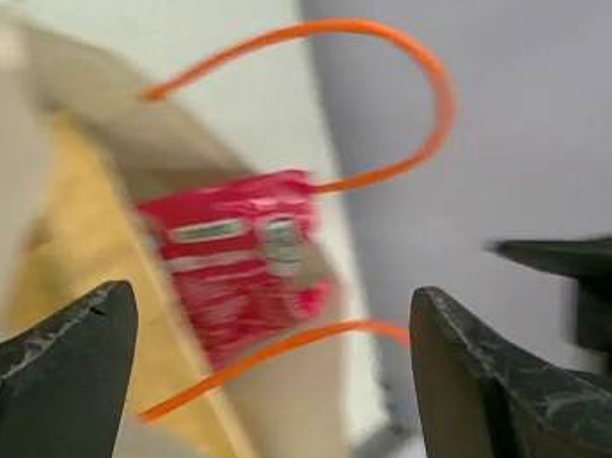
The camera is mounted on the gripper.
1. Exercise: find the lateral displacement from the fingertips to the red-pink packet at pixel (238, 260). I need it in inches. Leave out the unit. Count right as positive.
-0.8
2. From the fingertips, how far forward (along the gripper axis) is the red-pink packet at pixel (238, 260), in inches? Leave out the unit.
4.0
